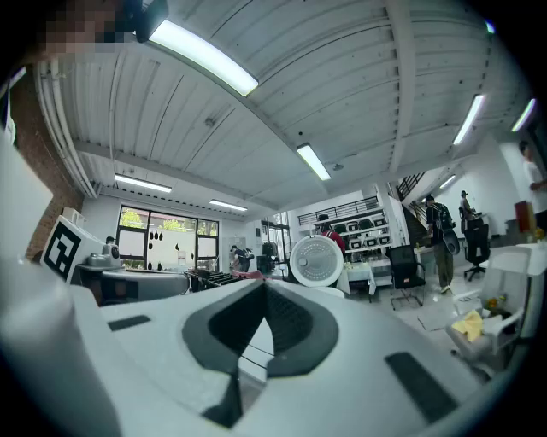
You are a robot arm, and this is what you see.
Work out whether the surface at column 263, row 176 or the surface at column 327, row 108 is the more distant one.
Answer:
The surface at column 263, row 176
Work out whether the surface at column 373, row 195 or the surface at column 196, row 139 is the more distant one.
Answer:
The surface at column 373, row 195
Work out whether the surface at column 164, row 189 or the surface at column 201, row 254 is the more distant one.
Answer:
The surface at column 201, row 254
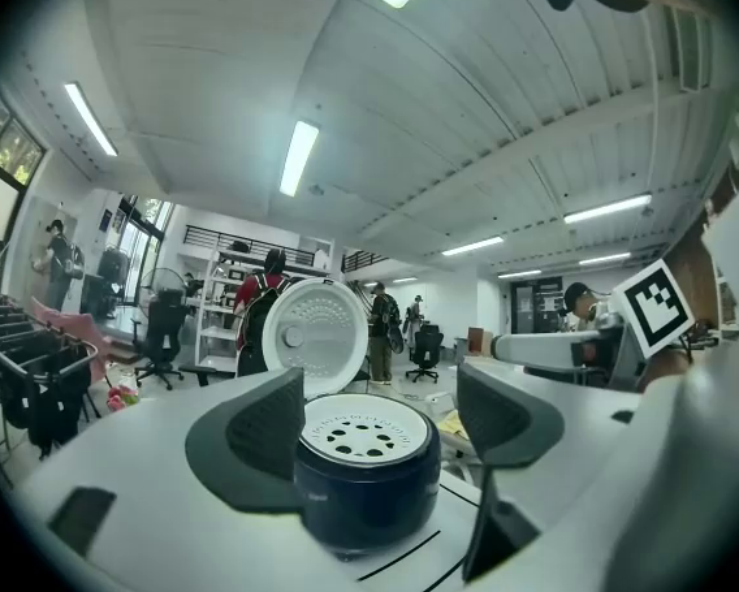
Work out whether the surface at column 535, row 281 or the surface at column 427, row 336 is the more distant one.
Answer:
The surface at column 535, row 281
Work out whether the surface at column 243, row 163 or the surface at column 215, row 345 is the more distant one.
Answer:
The surface at column 215, row 345
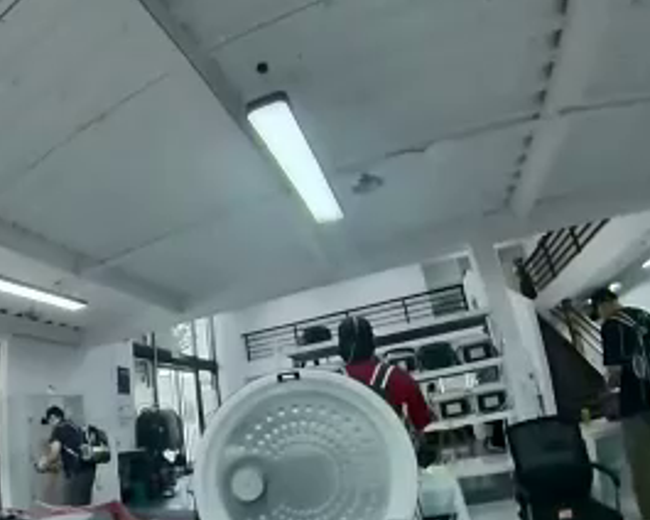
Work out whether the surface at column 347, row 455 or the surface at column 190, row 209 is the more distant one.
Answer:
The surface at column 190, row 209
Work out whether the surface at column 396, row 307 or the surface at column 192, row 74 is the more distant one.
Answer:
The surface at column 396, row 307
